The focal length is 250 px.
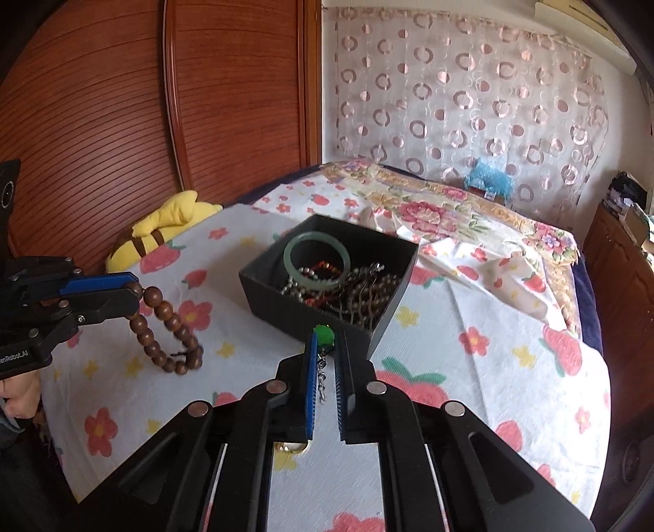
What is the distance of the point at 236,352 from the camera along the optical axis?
0.217 metres

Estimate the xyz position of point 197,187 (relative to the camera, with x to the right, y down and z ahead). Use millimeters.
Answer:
(-488, -336, 825)

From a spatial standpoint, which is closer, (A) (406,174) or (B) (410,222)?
(B) (410,222)

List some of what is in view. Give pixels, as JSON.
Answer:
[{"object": "green-pendant chain", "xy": [322, 351]}]

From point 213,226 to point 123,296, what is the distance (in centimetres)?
30.5

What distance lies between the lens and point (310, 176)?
112.6 cm

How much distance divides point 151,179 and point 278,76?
72.4cm

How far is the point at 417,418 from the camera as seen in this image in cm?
6.3

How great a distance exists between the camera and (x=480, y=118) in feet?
4.272

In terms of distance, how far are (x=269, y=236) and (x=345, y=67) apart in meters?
2.092

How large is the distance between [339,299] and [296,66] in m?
1.258

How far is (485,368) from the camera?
0.628 ft

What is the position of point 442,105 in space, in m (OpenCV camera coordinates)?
(0.860, -1.255, 1.400)

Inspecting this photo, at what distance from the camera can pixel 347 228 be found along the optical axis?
27.5 centimetres

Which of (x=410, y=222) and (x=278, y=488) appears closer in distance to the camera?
(x=278, y=488)

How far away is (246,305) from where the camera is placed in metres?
0.260

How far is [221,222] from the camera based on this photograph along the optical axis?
0.400m

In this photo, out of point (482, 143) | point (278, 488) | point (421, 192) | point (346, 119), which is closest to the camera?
point (278, 488)
